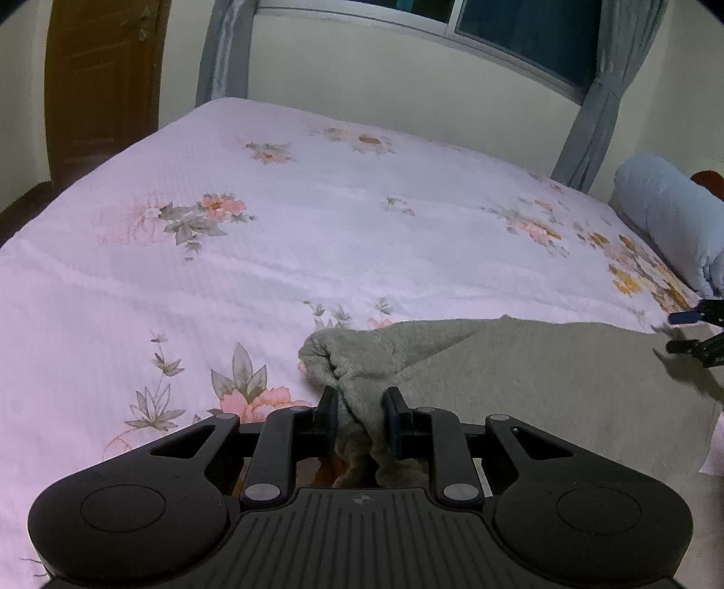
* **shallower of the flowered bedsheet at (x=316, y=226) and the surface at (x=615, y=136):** the flowered bedsheet at (x=316, y=226)
